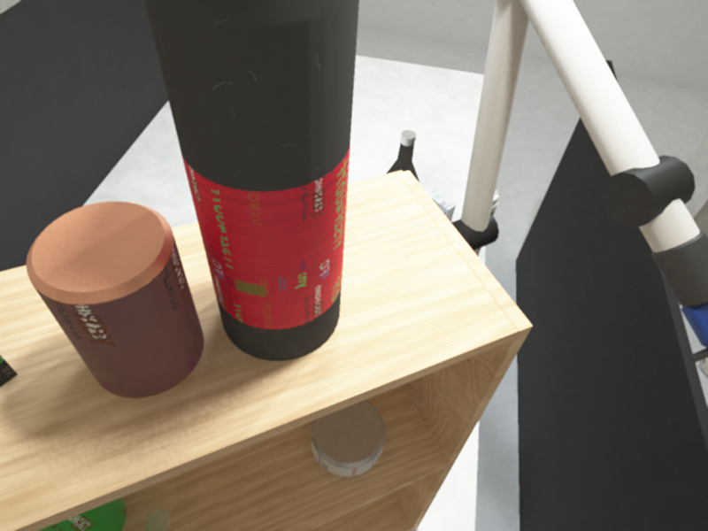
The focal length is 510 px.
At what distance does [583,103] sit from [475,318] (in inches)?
15.80

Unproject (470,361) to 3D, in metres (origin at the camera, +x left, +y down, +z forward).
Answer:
(-0.107, 0.088, 0.470)

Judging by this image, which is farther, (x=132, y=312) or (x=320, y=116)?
(x=132, y=312)

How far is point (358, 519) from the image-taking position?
2.649ft

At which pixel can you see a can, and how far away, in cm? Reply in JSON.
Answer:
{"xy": [119, 296], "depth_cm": 25.6}

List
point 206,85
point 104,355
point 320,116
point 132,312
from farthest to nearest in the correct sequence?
point 104,355, point 132,312, point 320,116, point 206,85

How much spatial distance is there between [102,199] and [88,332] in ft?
3.662

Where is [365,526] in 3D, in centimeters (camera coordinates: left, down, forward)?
(-1.7, 40.7, 80.1)

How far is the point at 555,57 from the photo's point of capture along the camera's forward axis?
2.180ft

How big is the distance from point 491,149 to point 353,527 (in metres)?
0.651

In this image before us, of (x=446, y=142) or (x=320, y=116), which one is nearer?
(x=320, y=116)

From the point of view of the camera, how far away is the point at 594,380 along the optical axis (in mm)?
1291

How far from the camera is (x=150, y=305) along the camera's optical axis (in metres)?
0.274

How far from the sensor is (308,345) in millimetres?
353

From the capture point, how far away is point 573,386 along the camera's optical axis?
4.666 ft

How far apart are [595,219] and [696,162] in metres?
1.150

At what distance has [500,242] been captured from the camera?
2.486 m

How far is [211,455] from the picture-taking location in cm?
31.7
